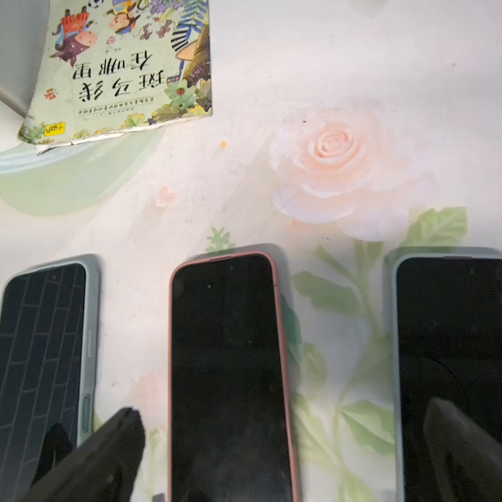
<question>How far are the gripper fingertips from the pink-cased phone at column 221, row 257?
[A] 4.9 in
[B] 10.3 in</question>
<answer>A</answer>
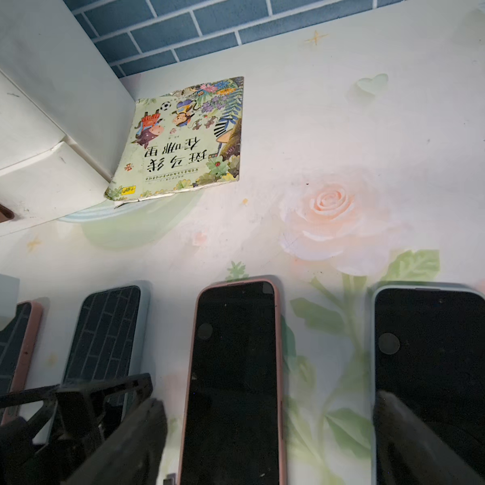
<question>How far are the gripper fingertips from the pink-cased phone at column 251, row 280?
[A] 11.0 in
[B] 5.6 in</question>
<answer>B</answer>
